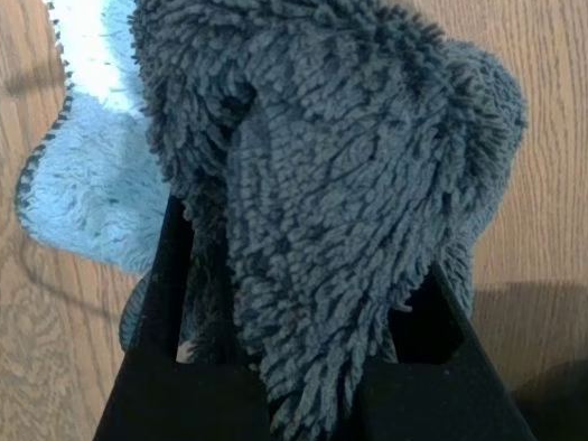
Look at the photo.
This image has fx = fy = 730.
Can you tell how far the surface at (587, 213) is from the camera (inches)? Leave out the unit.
22.1
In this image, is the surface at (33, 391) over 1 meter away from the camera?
No
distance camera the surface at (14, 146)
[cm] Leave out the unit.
50.8
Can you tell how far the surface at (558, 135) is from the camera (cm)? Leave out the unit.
52.9
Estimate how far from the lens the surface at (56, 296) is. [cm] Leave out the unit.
57.0
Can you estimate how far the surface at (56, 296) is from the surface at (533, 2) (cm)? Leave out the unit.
40.8
